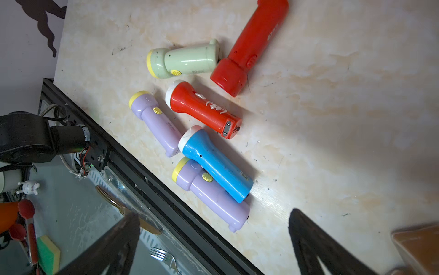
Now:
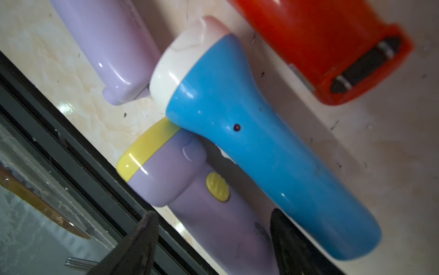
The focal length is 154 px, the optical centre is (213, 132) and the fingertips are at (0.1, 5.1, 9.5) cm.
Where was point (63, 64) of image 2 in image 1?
[149, 148]
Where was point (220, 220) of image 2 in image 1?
[209, 188]
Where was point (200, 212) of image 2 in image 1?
[201, 187]
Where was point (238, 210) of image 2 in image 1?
[215, 184]
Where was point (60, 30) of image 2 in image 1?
[148, 136]
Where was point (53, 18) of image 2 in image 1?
[146, 132]
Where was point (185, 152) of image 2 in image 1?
[192, 166]
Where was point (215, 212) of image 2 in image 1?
[207, 186]
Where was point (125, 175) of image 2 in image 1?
[174, 179]
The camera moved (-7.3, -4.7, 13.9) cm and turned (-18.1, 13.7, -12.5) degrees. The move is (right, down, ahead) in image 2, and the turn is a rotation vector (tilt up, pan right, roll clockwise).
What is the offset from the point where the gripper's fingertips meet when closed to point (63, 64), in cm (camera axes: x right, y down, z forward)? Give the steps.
In image 1: (149, 148)
Lens distortion: small
Corrected for the turn = (149, 148) rotated by (18.1, -13.7, 12.5) degrees = (100, 76)
Parallax in x = 100 - 63 = 37 px
Pixels from centre = 100 - 213 = -113 px
Depth = (focal length · move right - pixels from centre · move ahead) / parallax = (154 · (-7.3) - (-113) · 13.9) / 37 = (-1124.2 - (-1570.7)) / 37 = 446.5 / 37 = 12.1 cm
Right of the camera ≈ -11.8 cm
Down from the camera ≈ -5.0 cm
From the fingertips = (right, down, depth) - fingertips = (-11.8, -5.0, 12.1) - (0.1, 5.1, 9.5) = (-11.9, -10.1, 2.6) cm
Between the fingers? no
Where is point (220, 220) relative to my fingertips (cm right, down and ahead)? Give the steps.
In image 1: (209, 188)
Lens distortion: small
Corrected for the turn = (209, 188) rotated by (18.1, -13.7, 12.5) degrees = (166, 132)
Parallax in y = 132 - 220 = -88 px
Pixels from centre = 132 - 132 = 0 px
Depth = (focal length · move down - pixels from centre · move ahead) / parallax = (154 · (-4.7) - 0 · 13.9) / (-88) = (-723.8 - 0) / (-88) = -723.8 / (-88) = 8.2 cm
Right of the camera ≈ 0.4 cm
Down from the camera ≈ 4.4 cm
From the fingertips = (right, down, depth) - fingertips = (0.4, 4.4, 8.2) - (0.1, 5.1, 9.5) = (0.3, -0.7, -1.3) cm
Between the fingers? maybe
